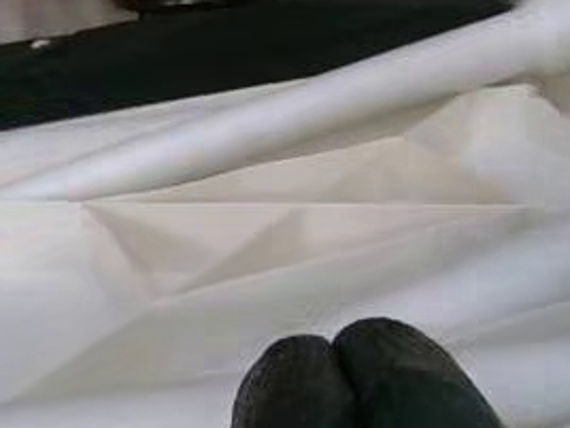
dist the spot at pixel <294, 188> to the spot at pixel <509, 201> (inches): 4
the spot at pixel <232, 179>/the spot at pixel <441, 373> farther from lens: spot at pixel <232, 179>
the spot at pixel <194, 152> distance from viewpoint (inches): 17
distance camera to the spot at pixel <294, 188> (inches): 16
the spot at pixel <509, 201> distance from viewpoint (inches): 16
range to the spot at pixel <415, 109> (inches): 19
